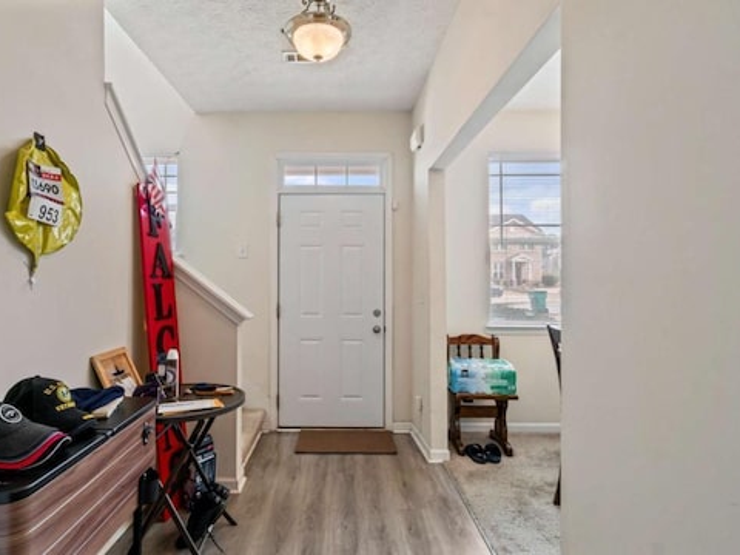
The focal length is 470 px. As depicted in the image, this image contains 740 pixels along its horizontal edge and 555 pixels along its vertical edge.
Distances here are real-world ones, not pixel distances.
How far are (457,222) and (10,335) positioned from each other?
3.34 metres

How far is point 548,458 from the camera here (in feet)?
11.5

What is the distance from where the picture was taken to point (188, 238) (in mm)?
4013

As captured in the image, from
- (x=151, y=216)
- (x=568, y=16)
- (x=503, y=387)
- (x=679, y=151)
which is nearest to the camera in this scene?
(x=679, y=151)

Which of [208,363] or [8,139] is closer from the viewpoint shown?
[8,139]

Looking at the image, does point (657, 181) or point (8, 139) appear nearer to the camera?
point (657, 181)

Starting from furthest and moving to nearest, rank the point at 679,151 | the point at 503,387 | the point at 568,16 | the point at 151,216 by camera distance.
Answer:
the point at 503,387 > the point at 151,216 > the point at 568,16 > the point at 679,151

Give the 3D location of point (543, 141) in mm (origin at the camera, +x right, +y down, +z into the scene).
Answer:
(1491, -1182, 4164)

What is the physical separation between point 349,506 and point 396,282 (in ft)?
6.46

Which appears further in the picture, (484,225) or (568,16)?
(484,225)

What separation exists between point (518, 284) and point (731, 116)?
134 inches

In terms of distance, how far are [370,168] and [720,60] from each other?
349 cm

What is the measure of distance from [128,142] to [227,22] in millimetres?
941

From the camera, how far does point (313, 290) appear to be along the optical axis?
13.5ft

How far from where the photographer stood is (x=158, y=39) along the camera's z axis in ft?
9.27

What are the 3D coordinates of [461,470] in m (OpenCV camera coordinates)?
(0.62, 1.33, 3.25)

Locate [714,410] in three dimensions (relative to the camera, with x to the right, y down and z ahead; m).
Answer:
(0.60, 0.24, 0.87)

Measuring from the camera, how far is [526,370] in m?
4.12

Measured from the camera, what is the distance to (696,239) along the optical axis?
915 mm

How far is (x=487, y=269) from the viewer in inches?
163

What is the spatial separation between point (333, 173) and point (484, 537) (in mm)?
3010

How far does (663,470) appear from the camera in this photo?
3.28 feet

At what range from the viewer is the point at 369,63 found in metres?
3.24
